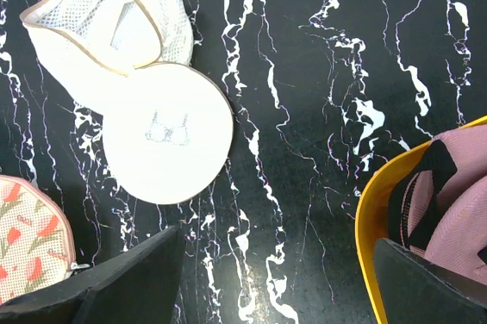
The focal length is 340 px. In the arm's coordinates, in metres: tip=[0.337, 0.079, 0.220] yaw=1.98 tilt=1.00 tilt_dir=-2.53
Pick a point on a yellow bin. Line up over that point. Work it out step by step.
Yellow bin: at (379, 208)
Where the gripper would land: (337, 240)
Error right in the image ≈ 0.043 m
Error up in the image ≈ 0.024 m
Image right, in the arm's axes = (cos(yaw), sin(yaw)) = (cos(1.98), sin(1.98)) = (-0.398, 0.917)
Image up, in the arm's axes = (-sin(yaw), cos(yaw)) = (-0.917, -0.398)
Move = error right × image right + error up × image up = 0.043 × (-0.398, 0.917) + 0.024 × (-0.917, -0.398) = (-0.039, 0.030) m
Goal = tip + move = (0.337, 0.079) + (-0.039, 0.030) = (0.298, 0.109) m
Length of the move = √((-0.039)² + 0.030²) = 0.049 m
Lined up before moving (within 0.02 m)? 0.049 ≥ 0.02, so no
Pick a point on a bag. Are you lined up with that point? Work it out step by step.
Bag: at (30, 238)
Where the gripper would land: (337, 240)
Error right in the image ≈ -0.350 m
Error up in the image ≈ 0.005 m
Image right, in the arm's axes = (cos(yaw), sin(yaw)) = (cos(1.98), sin(1.98)) = (-0.398, 0.917)
Image up, in the arm's axes = (-sin(yaw), cos(yaw)) = (-0.917, -0.398)
Move = error right × image right + error up × image up = -0.350 × (-0.398, 0.917) + 0.005 × (-0.917, -0.398) = (0.135, -0.323) m
Goal = tip + move = (0.337, 0.079) + (0.135, -0.323) = (0.472, -0.244) m
Length of the move = √(0.135² + (-0.323)²) = 0.350 m
Lined up (within 0.02 m)? 0.350 ≥ 0.02, so no
